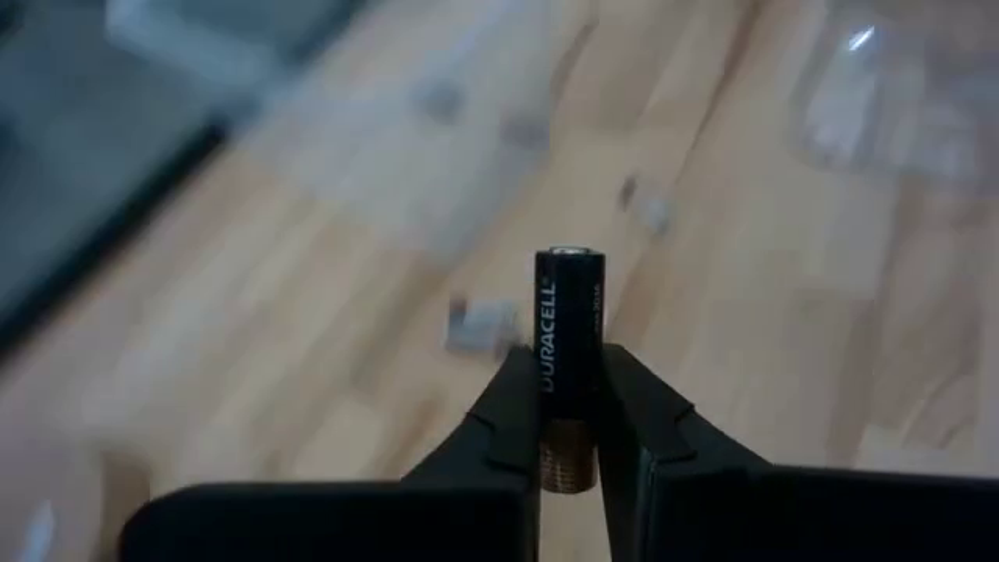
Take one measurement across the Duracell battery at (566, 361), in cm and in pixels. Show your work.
Real size ≈ 4.6 cm
Edge pixels: (563, 492), (570, 247)
Size in the image = √((570 - 563)² + (492 - 247)²) = 245 px
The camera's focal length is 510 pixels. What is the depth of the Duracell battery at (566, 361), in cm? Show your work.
Distance = focal length · real size / size in the image = 510 · 4.6 / 245 = 9.6 cm
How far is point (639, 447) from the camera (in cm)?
6.5
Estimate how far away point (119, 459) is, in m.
0.291
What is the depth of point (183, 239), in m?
0.406
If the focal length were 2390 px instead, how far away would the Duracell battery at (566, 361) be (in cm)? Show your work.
Distance = focal length · real size / size in the image = 2390 · 4.6 / 245 = 44.9 cm
